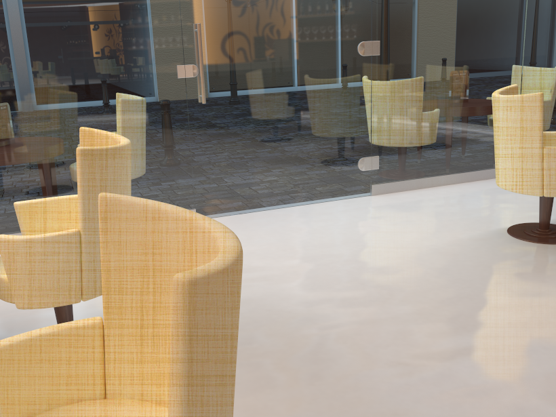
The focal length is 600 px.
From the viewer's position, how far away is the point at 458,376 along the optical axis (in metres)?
2.54

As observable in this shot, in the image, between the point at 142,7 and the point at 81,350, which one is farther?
the point at 142,7

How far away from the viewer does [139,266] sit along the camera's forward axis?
157cm

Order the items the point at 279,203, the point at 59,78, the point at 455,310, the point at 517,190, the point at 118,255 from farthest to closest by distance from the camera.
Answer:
the point at 279,203 → the point at 59,78 → the point at 517,190 → the point at 455,310 → the point at 118,255

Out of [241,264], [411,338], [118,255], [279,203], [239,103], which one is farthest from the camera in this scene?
[279,203]

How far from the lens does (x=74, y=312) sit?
327 cm

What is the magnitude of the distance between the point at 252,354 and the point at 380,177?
121 inches

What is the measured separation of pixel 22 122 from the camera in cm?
427

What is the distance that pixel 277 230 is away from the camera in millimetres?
4599

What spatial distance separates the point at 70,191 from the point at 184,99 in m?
1.12

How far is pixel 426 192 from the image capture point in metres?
5.53

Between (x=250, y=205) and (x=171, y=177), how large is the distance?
0.72 meters

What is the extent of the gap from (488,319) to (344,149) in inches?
99.6

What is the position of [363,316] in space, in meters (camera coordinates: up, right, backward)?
(-0.56, 0.44, -3.12)

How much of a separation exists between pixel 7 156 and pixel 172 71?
4.46 feet

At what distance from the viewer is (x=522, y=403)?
92.4 inches

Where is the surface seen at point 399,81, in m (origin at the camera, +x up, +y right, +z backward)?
(1.12, 1.07, -5.33)

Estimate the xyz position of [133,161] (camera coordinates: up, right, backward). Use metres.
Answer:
(0.36, -1.12, -4.63)

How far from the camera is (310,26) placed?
16.1ft

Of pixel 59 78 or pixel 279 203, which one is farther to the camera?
pixel 279 203

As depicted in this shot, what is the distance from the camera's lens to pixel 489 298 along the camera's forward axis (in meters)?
3.29

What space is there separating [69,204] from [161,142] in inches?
67.8

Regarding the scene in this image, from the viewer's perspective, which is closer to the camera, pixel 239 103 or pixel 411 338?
pixel 411 338
